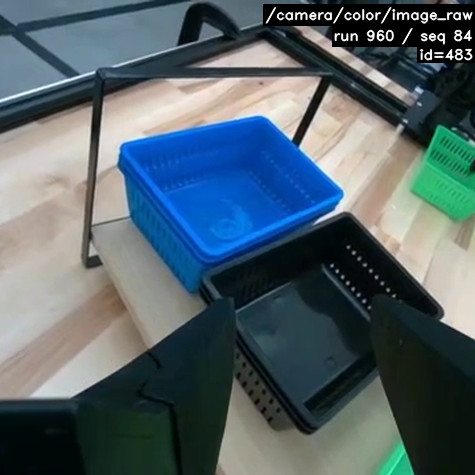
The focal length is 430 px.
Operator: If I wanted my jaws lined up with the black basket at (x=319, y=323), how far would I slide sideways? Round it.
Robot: Measured left/right from the fingertips, the black basket at (x=319, y=323) sits 4 cm right.
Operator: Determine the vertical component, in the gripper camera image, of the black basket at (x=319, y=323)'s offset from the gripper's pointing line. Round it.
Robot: Aligning the fingers with the black basket at (x=319, y=323), as seen in the wrist camera, takes a vertical move of 13 cm down.
